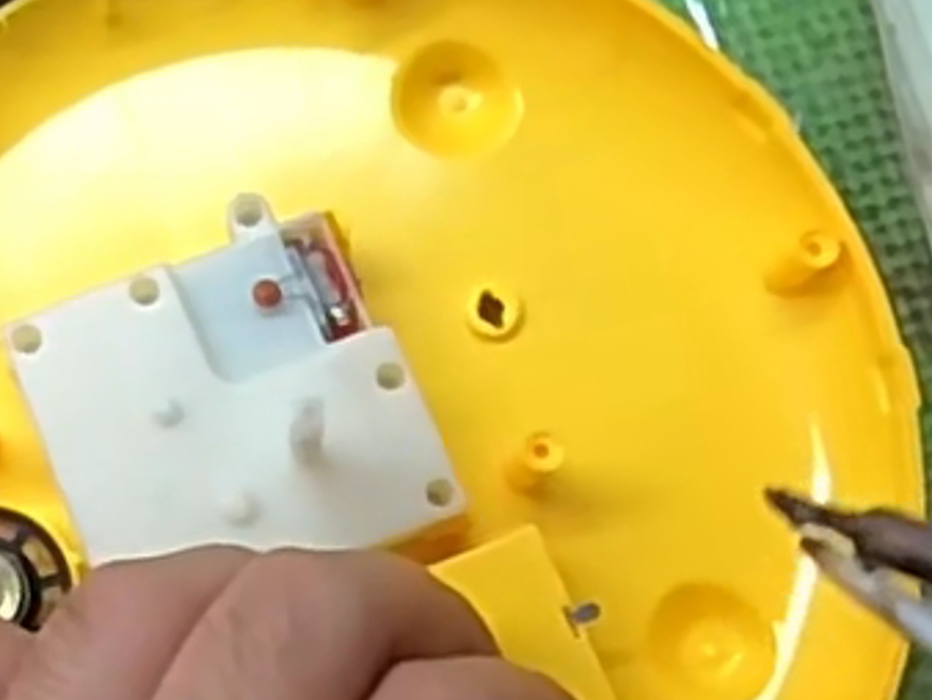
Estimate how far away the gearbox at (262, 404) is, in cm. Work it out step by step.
Endpoints: (238, 195), (397, 545)
Actual size: about 6.1 cm
Size in pixels = sqrt((397 - 238)^2 + (545 - 195)^2) = 384 px
Focal length: about 1550 px
Depth = focal length * actual size / size in pixels = 1550 * 6.1 / 384 = 24.6 cm
